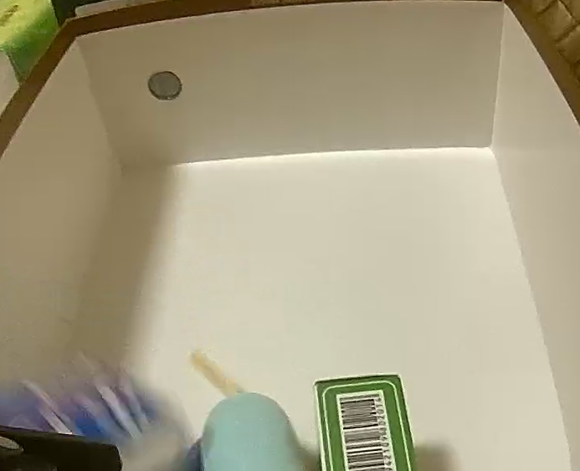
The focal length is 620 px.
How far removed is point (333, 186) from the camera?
1.228 ft

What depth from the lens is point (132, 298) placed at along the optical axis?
0.326m

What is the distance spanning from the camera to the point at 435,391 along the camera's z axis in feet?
0.879

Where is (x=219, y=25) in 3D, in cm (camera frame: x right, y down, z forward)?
(-3.8, -11.9, 33.6)

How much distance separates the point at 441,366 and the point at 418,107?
0.165 m

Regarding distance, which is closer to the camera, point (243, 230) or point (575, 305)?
point (575, 305)

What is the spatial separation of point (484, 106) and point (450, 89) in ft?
0.082

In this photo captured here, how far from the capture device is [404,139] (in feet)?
1.264

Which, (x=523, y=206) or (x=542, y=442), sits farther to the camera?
(x=523, y=206)

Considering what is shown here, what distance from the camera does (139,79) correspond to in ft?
1.186

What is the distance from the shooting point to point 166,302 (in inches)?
12.67

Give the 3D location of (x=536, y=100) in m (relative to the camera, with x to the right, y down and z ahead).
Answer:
(0.116, -0.069, 0.283)

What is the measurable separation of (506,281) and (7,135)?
0.251m

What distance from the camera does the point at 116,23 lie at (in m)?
0.334

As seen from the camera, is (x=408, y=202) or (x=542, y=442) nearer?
(x=542, y=442)

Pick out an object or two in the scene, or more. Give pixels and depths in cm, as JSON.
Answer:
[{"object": "green carton", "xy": [373, 463], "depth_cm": 18.7}]

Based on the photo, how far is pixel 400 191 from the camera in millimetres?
365

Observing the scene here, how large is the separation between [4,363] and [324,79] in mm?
231
